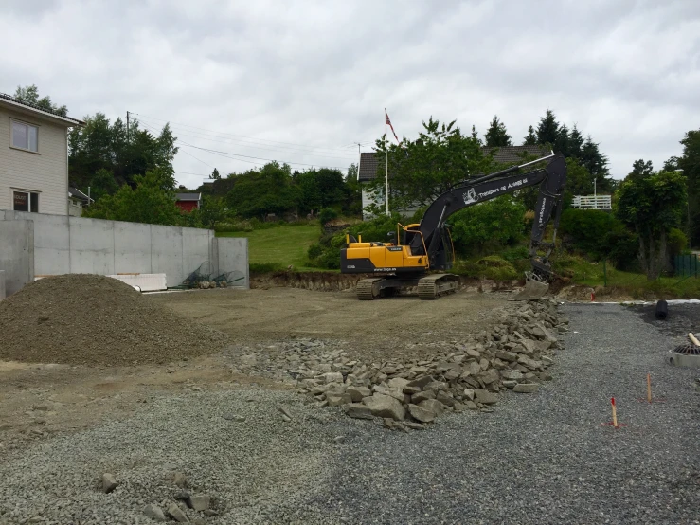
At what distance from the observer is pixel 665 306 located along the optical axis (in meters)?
15.2

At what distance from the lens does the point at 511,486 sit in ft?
14.7

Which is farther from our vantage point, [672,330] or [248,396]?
[672,330]

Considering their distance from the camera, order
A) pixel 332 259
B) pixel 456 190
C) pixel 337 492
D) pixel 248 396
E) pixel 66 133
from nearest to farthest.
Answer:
pixel 337 492 < pixel 248 396 < pixel 456 190 < pixel 66 133 < pixel 332 259

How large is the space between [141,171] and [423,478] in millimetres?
58072

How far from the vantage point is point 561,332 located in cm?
1319

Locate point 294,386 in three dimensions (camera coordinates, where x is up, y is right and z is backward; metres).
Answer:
(-1.61, -0.73, -7.60)

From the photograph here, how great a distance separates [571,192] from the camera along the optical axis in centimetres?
4000

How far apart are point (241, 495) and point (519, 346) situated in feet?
22.1

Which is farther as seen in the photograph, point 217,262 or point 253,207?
point 253,207

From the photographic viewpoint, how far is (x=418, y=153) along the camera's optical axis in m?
30.8

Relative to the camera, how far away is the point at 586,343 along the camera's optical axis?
1157cm

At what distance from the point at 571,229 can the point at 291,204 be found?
2605cm

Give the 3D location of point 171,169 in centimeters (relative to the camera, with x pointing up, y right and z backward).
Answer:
(940, -1794, -5881)

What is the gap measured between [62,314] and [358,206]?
35.3 m

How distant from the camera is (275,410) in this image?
20.3ft

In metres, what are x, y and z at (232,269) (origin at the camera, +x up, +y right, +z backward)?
(-0.32, -5.22, -25.95)

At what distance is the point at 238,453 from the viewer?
500 centimetres

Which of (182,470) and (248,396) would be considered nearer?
(182,470)

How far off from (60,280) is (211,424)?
674cm

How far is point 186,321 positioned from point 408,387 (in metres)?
5.47

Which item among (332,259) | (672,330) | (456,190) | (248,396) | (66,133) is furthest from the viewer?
(332,259)

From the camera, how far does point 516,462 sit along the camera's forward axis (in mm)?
4969
